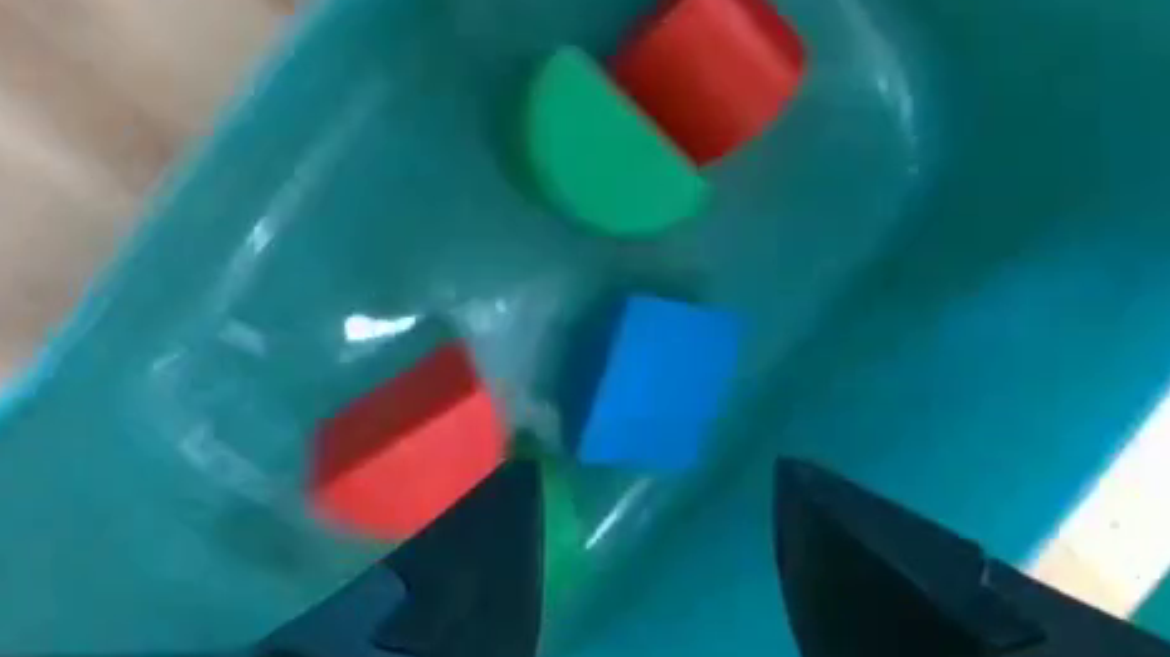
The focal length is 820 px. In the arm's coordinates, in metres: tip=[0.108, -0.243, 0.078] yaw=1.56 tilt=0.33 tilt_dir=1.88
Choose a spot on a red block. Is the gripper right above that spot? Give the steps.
Red block: pixel (708, 66)
Spot straight below the gripper: (520, 337)
Error right in the image ≈ 0.035 m
Error up in the image ≈ 0.059 m
Image right, in the arm's axes = (cos(yaw), sin(yaw)) = (cos(1.56), sin(1.56)) = (0.011, 1.000)
Image up, in the arm's axes = (-sin(yaw), cos(yaw)) = (-1.000, 0.011)
Move = error right · image right + error up · image up = 0.035 · (0.011, 1.000) + 0.059 · (-1.000, 0.011) = (-0.059, 0.036) m
Target = tip + move = (0.108, -0.243) + (-0.059, 0.036) = (0.049, -0.207) m
Distance to move = √((-0.059)² + 0.036²) = 0.069 m
Lined up (within 0.02 m)? 0.069 ≥ 0.02, so no
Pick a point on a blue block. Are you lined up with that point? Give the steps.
Blue block: pixel (663, 383)
Spot straight below the gripper: (520, 337)
Error right in the image ≈ 0.027 m
Error up in the image ≈ -0.008 m
Image right, in the arm's axes = (cos(yaw), sin(yaw)) = (cos(1.56), sin(1.56)) = (0.011, 1.000)
Image up, in the arm's axes = (-sin(yaw), cos(yaw)) = (-1.000, 0.011)
Move = error right · image right + error up · image up = 0.027 · (0.011, 1.000) + (-0.008) · (-1.000, 0.011) = (0.008, 0.027) m
Target = tip + move = (0.108, -0.243) + (0.008, 0.027) = (0.116, -0.216) m
Distance to move = √(0.008² + 0.027²) = 0.028 m
Lined up (within 0.02 m)? 0.028 ≥ 0.02, so no
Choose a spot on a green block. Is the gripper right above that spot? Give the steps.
Green block: pixel (617, 179)
Spot straight below the gripper: (520, 337)
Error right in the image ≈ 0.013 m
Error up in the image ≈ 0.037 m
Image right, in the arm's axes = (cos(yaw), sin(yaw)) = (cos(1.56), sin(1.56)) = (0.011, 1.000)
Image up, in the arm's axes = (-sin(yaw), cos(yaw)) = (-1.000, 0.011)
Move = error right · image right + error up · image up = 0.013 · (0.011, 1.000) + 0.037 · (-1.000, 0.011) = (-0.037, 0.013) m
Target = tip + move = (0.108, -0.243) + (-0.037, 0.013) = (0.071, -0.230) m
Distance to move = √((-0.037)² + 0.013²) = 0.039 m
Lined up (within 0.02 m)? 0.039 ≥ 0.02, so no
